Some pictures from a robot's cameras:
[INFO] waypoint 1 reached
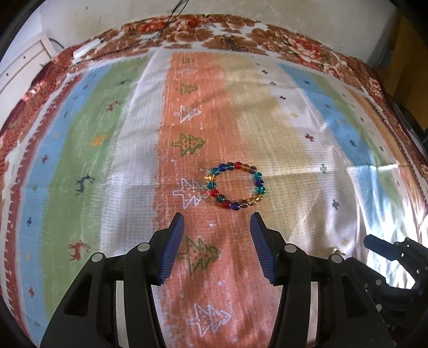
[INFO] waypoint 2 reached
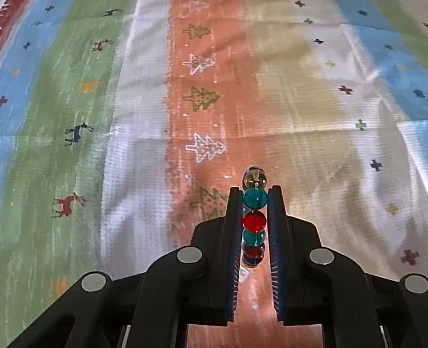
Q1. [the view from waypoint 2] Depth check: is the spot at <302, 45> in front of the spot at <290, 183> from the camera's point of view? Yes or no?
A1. no

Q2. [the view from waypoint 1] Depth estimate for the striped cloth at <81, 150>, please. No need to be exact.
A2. The distance between the lens and the striped cloth at <81, 150> is 186 mm.

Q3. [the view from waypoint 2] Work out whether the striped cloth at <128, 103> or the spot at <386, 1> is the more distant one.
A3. Depth comparison of the striped cloth at <128, 103> and the spot at <386, 1>: the farther is the spot at <386, 1>.

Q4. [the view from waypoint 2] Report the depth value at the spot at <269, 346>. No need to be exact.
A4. The distance from the camera to the spot at <269, 346> is 230 mm.

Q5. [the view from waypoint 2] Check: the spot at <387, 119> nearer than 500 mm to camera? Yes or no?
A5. yes

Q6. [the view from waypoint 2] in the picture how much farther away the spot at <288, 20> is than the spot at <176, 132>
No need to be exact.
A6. The depth of the spot at <288, 20> minus the depth of the spot at <176, 132> comes out to 121 mm.

